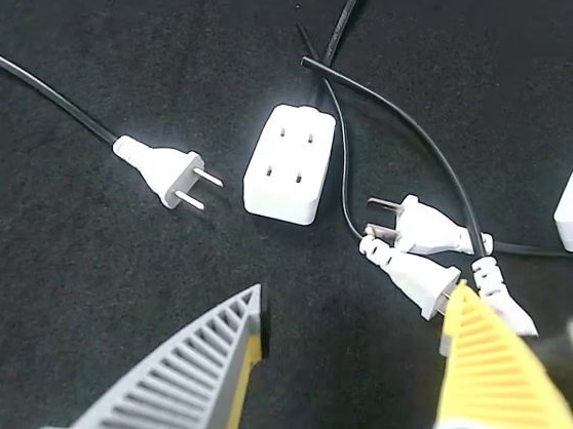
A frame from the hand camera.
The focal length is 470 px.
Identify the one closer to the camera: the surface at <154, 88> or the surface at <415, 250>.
The surface at <415, 250>.

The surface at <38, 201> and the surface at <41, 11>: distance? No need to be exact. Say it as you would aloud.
Eleven centimetres.

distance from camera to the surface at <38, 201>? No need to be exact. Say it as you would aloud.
Twenty centimetres.

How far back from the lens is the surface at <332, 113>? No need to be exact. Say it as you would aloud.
Twenty-two centimetres.

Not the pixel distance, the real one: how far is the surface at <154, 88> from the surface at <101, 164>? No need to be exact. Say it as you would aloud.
Five centimetres.

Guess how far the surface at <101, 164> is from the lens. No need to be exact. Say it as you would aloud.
Twenty-one centimetres.

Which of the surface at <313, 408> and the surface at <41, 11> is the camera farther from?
The surface at <41, 11>.

